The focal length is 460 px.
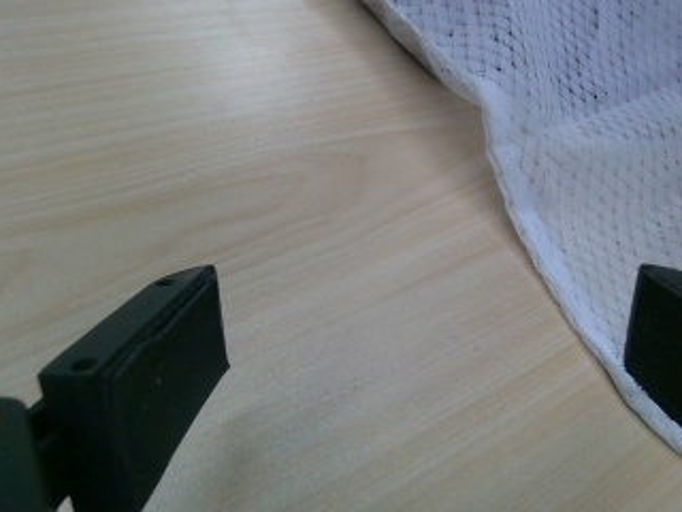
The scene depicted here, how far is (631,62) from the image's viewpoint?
0.729ft

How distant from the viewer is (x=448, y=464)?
0.14 m

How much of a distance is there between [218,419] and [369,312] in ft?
0.19

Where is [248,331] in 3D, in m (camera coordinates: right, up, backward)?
(-0.030, -0.025, -0.154)

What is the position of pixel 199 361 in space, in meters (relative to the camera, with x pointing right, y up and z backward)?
(-0.026, -0.020, -0.088)

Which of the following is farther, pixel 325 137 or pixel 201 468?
pixel 325 137

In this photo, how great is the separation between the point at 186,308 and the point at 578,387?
0.14m

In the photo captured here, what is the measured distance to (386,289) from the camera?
0.550ft

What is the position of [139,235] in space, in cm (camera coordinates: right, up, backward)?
(-6.9, 0.7, -16.7)

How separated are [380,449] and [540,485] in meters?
0.05

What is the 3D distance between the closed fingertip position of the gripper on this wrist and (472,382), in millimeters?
60

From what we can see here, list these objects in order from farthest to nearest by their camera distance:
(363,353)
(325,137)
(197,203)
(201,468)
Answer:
(325,137) > (197,203) > (363,353) > (201,468)

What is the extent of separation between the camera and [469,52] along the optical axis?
0.20 meters

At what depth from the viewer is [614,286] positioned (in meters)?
0.18

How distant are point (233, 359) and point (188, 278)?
0.214 feet

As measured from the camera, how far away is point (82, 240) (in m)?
0.16

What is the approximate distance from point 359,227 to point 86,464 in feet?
0.42

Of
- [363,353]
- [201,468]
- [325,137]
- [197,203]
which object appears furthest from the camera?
[325,137]

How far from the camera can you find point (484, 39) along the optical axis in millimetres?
200

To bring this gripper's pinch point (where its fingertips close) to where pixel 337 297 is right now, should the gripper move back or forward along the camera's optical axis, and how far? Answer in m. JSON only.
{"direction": "forward", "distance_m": 0.051}

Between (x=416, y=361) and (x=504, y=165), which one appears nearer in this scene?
(x=416, y=361)

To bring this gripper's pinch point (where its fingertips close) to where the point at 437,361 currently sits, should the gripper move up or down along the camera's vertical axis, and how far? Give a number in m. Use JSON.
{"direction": "down", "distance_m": 0.028}

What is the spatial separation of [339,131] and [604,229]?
0.407ft

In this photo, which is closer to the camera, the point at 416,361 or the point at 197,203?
the point at 416,361

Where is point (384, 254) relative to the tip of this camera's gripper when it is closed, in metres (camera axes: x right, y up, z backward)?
(-0.002, 0.008, -0.062)

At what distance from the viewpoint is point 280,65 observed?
0.723ft

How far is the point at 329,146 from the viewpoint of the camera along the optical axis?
0.20 metres
